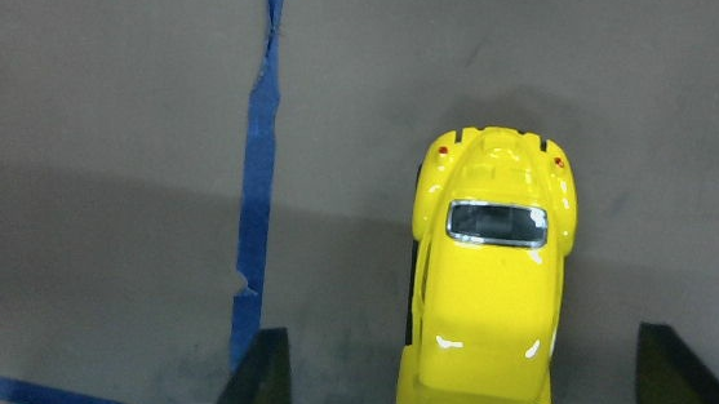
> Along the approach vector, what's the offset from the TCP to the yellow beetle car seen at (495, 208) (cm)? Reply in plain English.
0.5 centimeters from the fingertips.
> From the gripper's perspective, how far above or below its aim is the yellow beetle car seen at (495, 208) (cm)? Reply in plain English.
3.7 centimeters up in the tool frame.
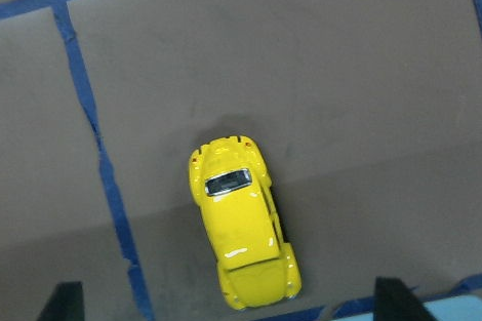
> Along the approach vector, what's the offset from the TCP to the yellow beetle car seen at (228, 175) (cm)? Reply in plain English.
11.2 centimeters from the fingertips.
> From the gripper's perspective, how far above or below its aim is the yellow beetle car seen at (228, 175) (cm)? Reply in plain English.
1.6 centimeters up in the tool frame.
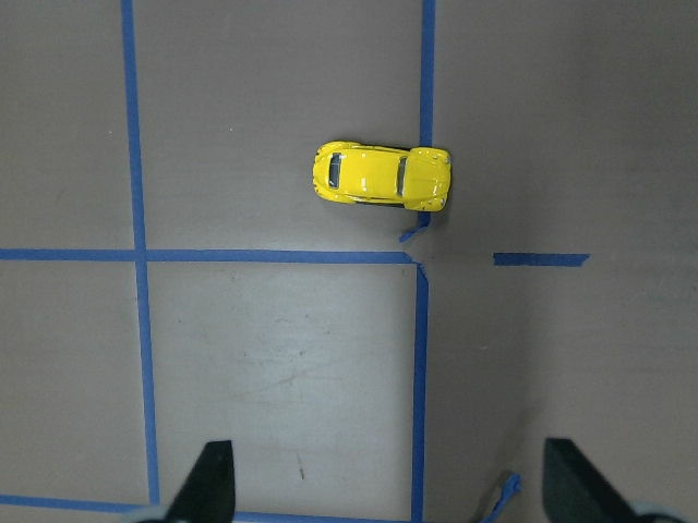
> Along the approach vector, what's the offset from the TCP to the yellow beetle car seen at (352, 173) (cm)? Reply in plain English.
22.4 centimeters from the fingertips.
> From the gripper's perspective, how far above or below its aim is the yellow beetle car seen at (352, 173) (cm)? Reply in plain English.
10.1 centimeters up in the tool frame.
